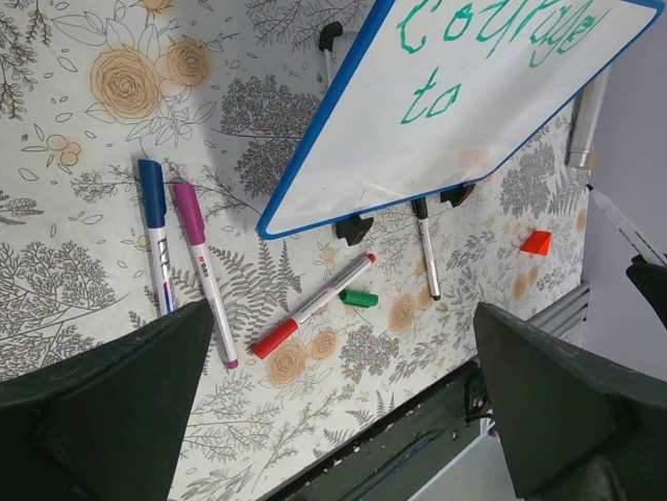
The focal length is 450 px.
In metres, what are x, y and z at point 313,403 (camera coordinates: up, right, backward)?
(-0.140, -0.018, -0.408)

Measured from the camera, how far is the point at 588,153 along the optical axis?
2.156 ft

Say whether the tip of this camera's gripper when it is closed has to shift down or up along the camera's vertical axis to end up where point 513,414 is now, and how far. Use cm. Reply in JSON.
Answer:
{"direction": "down", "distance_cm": 2.1}

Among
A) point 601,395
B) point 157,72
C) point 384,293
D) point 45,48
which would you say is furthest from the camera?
point 384,293

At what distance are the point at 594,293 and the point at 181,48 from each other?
0.831m

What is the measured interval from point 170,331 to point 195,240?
0.192 metres

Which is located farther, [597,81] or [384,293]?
[597,81]

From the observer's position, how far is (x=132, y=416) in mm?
96

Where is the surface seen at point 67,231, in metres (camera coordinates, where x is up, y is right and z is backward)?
(0.011, -0.151, -0.258)

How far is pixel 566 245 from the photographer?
72.7 cm

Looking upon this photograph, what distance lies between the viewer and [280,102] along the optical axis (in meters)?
0.334

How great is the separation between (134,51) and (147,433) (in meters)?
0.238

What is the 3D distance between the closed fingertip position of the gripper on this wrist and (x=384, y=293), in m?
0.303

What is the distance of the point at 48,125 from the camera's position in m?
0.244

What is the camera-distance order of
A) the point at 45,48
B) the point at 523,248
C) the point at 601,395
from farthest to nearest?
the point at 523,248
the point at 45,48
the point at 601,395

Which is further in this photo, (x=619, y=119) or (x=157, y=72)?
(x=619, y=119)

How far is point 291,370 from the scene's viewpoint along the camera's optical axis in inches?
15.16

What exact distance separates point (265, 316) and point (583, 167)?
55.7cm

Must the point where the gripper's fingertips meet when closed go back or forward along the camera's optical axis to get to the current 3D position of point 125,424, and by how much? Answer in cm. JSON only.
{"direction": "back", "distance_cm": 5.7}

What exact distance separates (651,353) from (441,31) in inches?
32.41

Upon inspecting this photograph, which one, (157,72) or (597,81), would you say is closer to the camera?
(157,72)

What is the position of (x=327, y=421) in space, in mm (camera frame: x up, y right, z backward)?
(-162, -5, -424)

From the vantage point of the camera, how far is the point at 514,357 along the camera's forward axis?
11.1 cm

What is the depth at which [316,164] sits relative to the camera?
26.3 cm

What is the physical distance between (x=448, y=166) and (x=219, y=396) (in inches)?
10.54

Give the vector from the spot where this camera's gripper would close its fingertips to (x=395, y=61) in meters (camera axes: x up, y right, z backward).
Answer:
(0.111, 0.028, -0.066)

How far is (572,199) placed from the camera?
2.335ft
